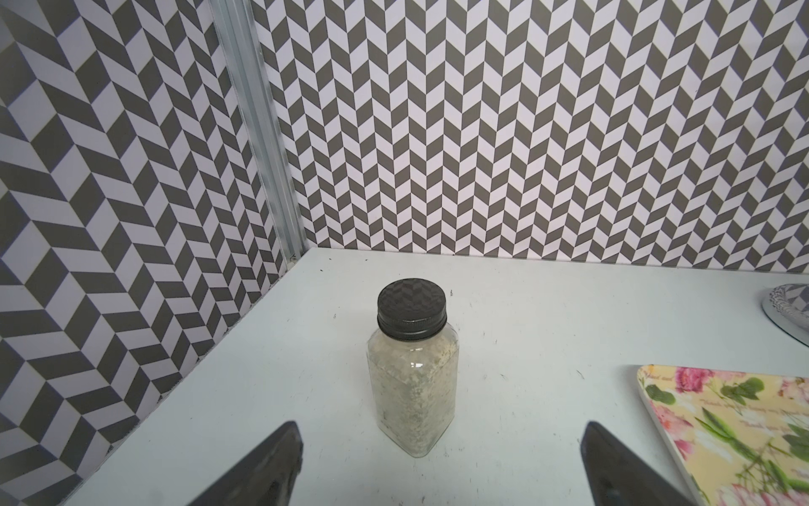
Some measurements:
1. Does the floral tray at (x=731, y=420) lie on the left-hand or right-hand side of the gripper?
right
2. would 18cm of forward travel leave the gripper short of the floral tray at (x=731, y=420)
no
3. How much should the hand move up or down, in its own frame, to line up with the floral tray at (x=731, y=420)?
12.1cm down
